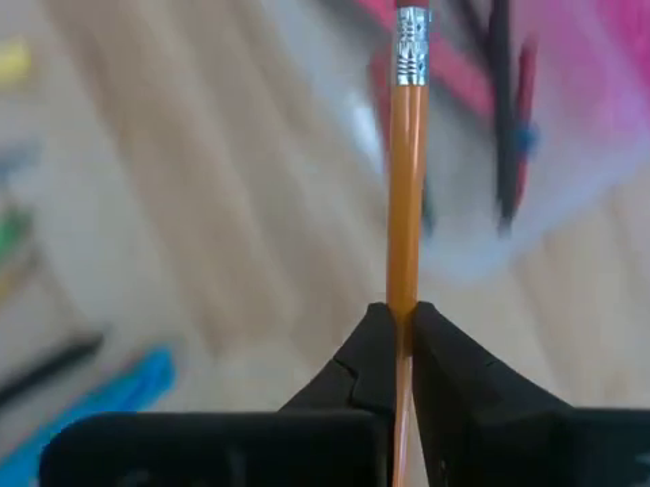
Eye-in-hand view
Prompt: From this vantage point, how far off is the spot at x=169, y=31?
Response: roughly 20.4 cm

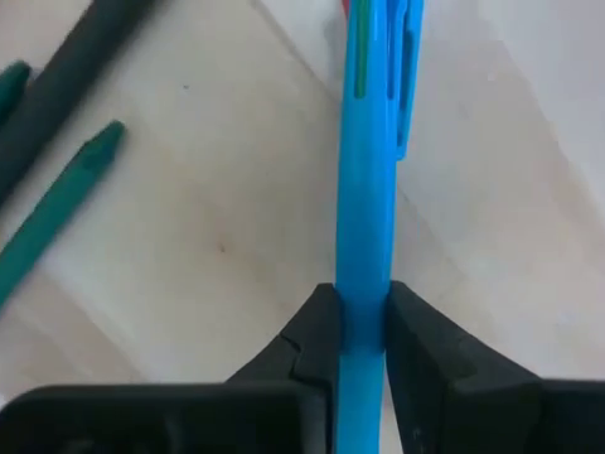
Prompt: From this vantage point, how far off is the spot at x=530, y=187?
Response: roughly 11.5 cm

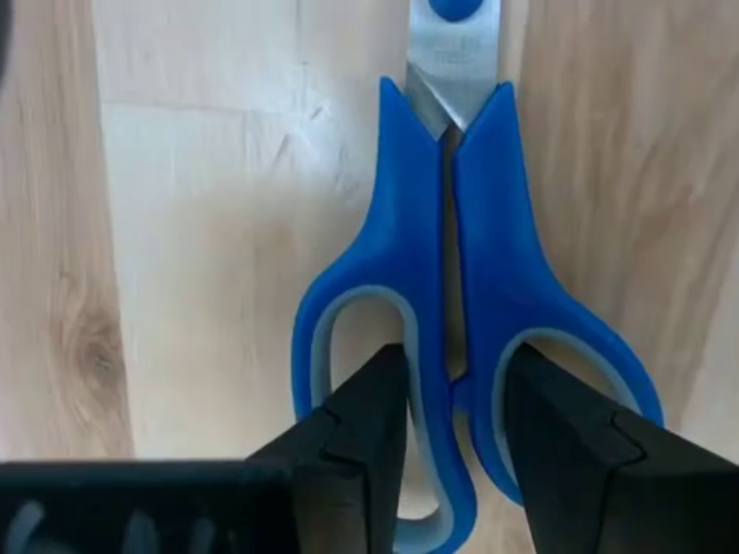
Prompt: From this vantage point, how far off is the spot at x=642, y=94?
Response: roughly 8.8 cm

